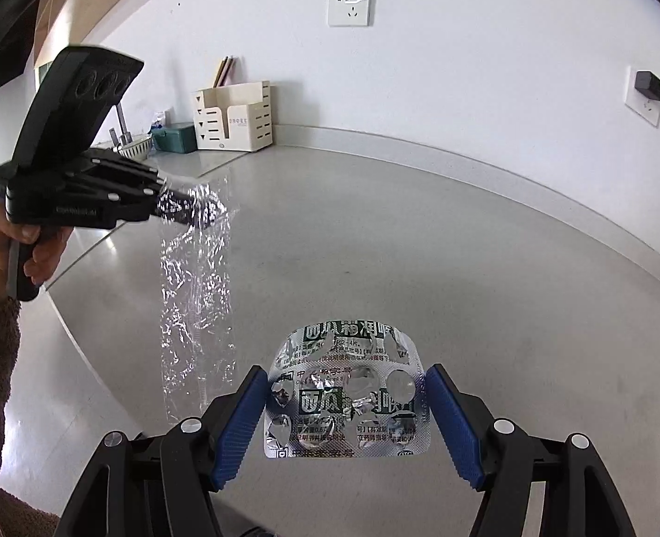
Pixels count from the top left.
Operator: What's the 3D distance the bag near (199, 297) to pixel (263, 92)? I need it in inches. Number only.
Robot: 19
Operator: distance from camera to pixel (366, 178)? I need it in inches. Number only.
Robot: 18
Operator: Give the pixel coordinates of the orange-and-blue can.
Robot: No orange-and-blue can visible.
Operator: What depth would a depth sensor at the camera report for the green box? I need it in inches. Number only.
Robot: 24
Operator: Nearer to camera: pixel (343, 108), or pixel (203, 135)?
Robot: pixel (343, 108)
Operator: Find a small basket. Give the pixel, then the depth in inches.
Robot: (134, 145), 25 inches
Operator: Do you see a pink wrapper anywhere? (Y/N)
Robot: N.
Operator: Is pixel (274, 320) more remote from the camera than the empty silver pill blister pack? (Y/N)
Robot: Y.
